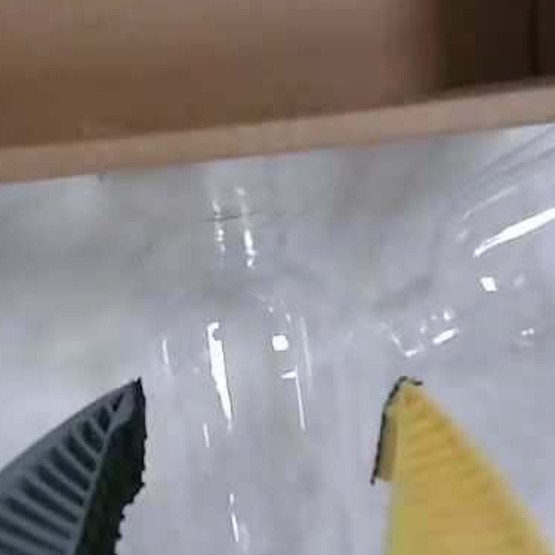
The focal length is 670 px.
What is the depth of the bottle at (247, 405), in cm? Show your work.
Actual span ~ 4.3 cm
Endpoints: (158, 409), (336, 402)
Span in pixels = sqrt((336 - 158)**2 + (409 - 402)**2) = 178 px
Distance from the camera = focal length * actual span / span in pixels = 670 * 4.3 / 178 = 16.2 cm
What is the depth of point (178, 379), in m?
0.159
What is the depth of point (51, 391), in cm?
15.8
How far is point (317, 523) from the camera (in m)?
0.169
